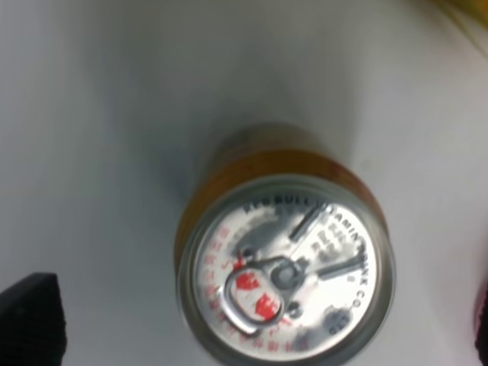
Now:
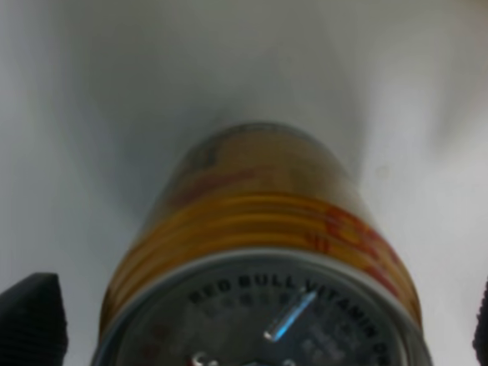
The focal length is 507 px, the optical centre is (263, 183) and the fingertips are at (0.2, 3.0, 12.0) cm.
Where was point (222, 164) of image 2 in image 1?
[254, 140]
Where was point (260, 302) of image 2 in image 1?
[287, 214]
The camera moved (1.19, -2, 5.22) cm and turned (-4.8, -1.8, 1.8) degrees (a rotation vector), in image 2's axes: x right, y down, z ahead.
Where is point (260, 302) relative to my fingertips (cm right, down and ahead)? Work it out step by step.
Same point in image 1: (287, 214)
Lens distortion: small
With the camera's turn undone = (287, 214) rotated by (4.8, 1.8, -1.8) degrees = (303, 170)
Shift in y = 170 - 302 = -132 px
Pixels from centre = 170 - 183 = -13 px
Depth = (focal length * move down - pixels from centre * move ahead) / shift = (507 * (-2) - (-13) * 5.22) / (-132) = (-1014 - (-67.86)) / (-132) = -946.14 / (-132) = 7.2 cm
Right of the camera = (x - centre x) * depth / focal length = (260 - 263) * 7.2 / 507 = 0.0 cm
Down from the camera = (y - centre y) * depth / focal length = (302 - 183) * 7.2 / 507 = 1.7 cm
From the fingertips = (right, down, depth) - fingertips = (0.0, 1.7, 7.2) - (0.2, 3.0, 12.0) = (-0.2, -1.3, -4.8) cm
If I closed now, would that point be between the fingertips? no
